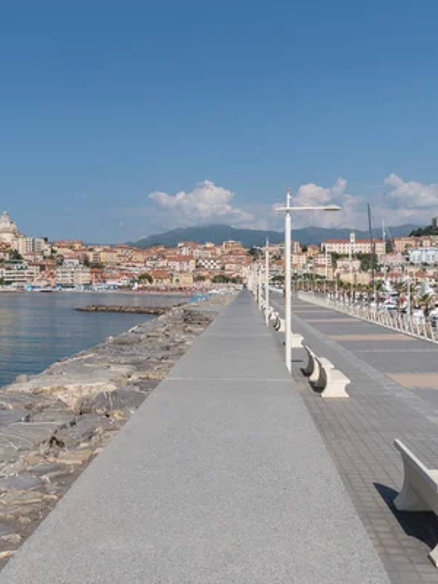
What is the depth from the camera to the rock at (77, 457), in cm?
644.1
